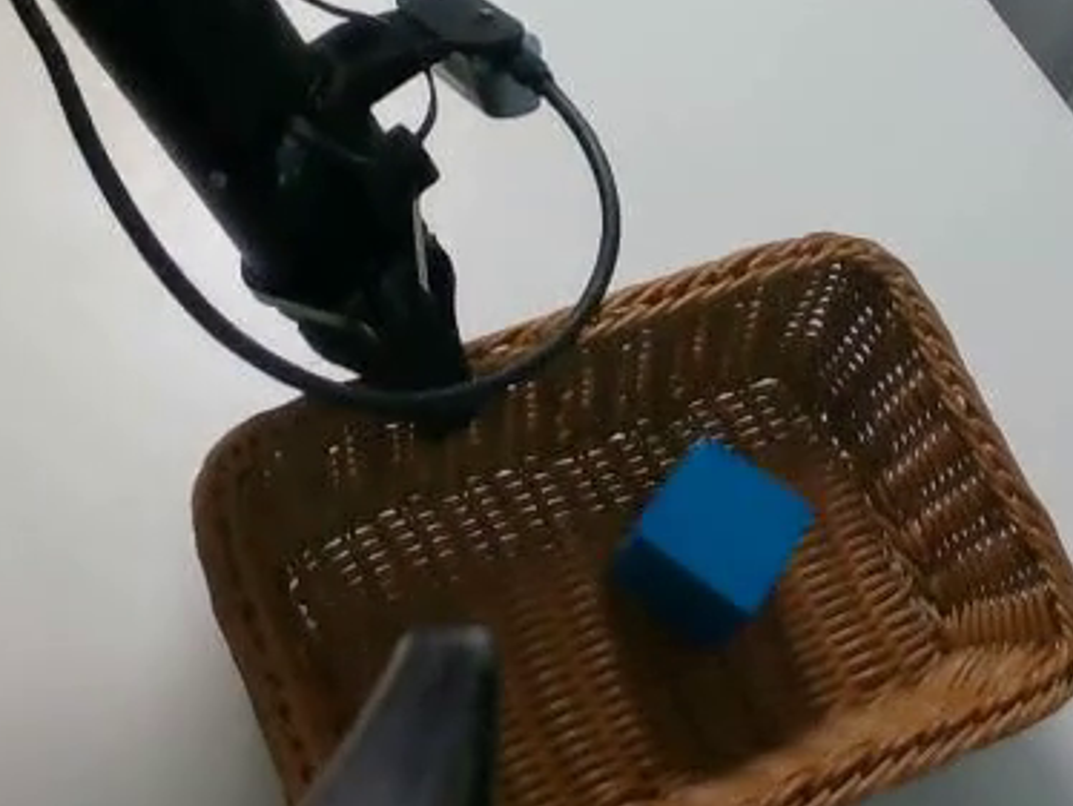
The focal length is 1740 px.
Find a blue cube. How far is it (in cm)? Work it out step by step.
Location: (707, 552)
Edges: (660, 620), (760, 470)
Apparent span = √((760 − 660)² + (620 − 470)²) = 180 px
Actual span ≈ 6.9 cm
Depth = focal length × actual span ÷ apparent span = 1740 × 6.9 ÷ 180 = 66.7 cm
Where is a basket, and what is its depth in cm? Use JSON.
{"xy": [925, 626], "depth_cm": 69.8}
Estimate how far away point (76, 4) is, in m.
0.475
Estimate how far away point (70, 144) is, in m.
0.777
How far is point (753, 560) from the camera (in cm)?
63.7
